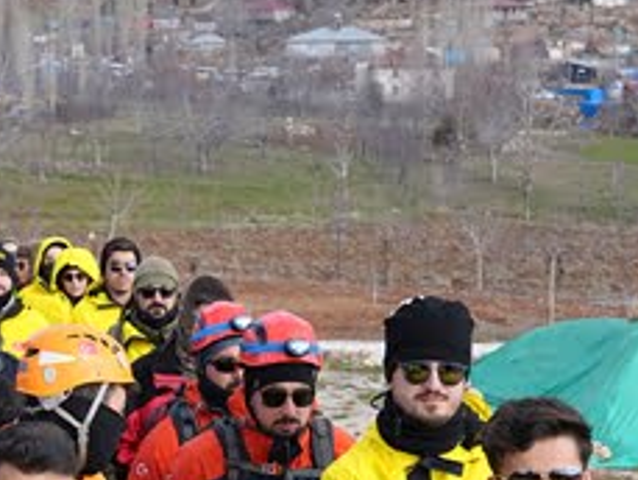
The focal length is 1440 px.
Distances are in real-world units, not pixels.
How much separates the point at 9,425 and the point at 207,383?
66.4 inches

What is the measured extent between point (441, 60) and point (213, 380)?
248 feet

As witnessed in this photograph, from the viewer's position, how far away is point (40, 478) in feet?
11.2

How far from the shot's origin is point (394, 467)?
4154mm

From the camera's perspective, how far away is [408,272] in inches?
1389

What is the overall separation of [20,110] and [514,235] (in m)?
33.1

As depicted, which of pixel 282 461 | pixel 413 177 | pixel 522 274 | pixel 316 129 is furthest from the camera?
pixel 316 129

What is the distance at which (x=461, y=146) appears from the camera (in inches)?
2444

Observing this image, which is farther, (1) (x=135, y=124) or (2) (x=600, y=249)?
(1) (x=135, y=124)

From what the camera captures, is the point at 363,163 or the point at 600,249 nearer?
the point at 600,249

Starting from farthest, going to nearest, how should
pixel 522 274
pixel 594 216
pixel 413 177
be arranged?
pixel 413 177
pixel 594 216
pixel 522 274

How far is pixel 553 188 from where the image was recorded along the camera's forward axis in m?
54.2

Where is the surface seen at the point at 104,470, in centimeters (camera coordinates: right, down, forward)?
(-80, 85, 528)

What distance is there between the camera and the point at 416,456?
164 inches

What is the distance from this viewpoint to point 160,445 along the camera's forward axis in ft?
17.3

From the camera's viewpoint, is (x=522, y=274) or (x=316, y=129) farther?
(x=316, y=129)

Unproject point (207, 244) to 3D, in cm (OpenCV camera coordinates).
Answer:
(-293, 11, 3787)

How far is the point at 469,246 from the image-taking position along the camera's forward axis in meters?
39.7

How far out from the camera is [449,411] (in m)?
4.20

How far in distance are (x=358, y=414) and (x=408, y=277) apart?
64.0 ft

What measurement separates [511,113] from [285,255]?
104 ft

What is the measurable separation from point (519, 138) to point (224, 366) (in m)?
62.7

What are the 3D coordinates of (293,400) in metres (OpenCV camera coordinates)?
(-0.08, 0.52, 4.64)
